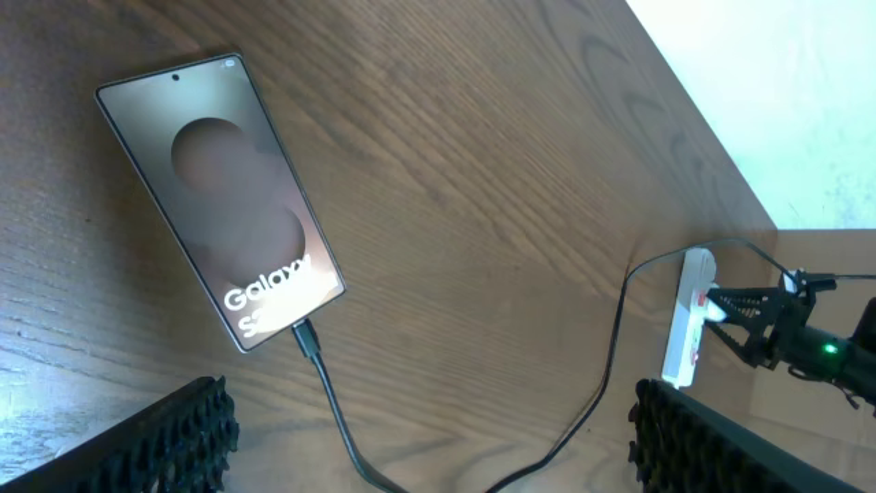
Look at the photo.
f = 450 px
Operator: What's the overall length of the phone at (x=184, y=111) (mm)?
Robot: I'd say 159 mm.
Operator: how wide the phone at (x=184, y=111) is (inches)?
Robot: It measures about 3.0 in.
